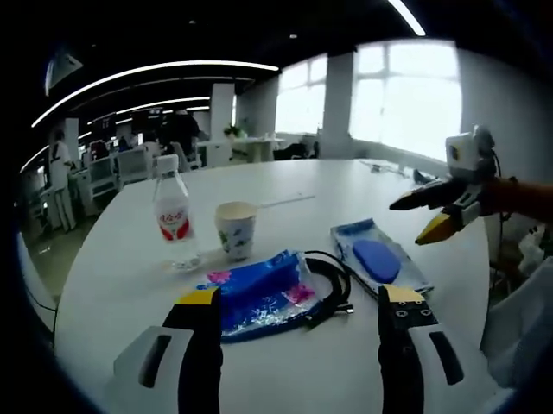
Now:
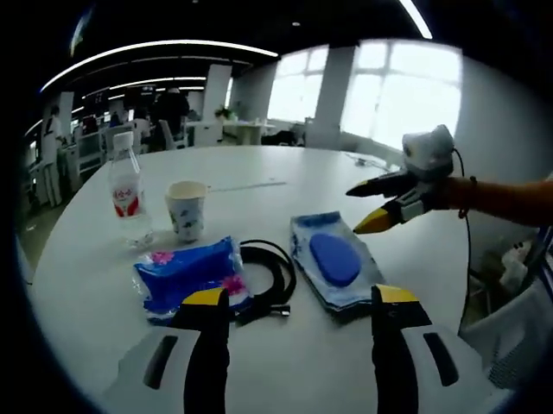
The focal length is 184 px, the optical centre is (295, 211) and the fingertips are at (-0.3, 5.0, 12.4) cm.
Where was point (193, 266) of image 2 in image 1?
[262, 280]
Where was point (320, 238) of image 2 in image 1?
[361, 244]
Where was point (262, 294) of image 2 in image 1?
[326, 298]
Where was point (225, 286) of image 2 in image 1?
[293, 295]
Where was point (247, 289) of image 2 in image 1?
[316, 295]
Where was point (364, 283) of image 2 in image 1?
[406, 279]
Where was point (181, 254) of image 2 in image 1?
[237, 271]
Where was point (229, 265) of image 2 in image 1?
[295, 276]
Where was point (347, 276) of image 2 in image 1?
[391, 274]
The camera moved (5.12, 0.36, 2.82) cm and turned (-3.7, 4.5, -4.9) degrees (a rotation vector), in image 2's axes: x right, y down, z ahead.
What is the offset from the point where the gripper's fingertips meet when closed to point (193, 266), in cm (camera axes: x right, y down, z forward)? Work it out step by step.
Same point in image 1: (262, 280)
Lens distortion: too large to triangulate
Depth by eye ≈ 17.3 cm
Right of the camera ≈ -11.1 cm
Down from the camera ≈ 5.9 cm
From the fingertips = (right, down, depth) − fingertips = (-11.1, 5.9, 17.3) − (-0.3, 5.0, 12.4) = (-10.8, 0.9, 4.9) cm
Would the fingertips close on that exact spot? no
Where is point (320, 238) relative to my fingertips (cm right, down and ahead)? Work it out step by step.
Same point in image 1: (361, 244)
Lens distortion: too large to triangulate
Depth by eye ≈ 31.3 cm
Right of the camera = (x − centre x) × depth / focal length = (320 − 295) × 31.3 / 184 = 4.3 cm
Down from the camera = (y − centre y) × depth / focal length = (238 − 211) × 31.3 / 184 = 4.6 cm
From the fingertips = (right, down, depth) − fingertips = (4.3, 4.6, 31.3) − (-0.3, 5.0, 12.4) = (4.6, -0.4, 18.9) cm
Would the fingertips close on that exact spot? no
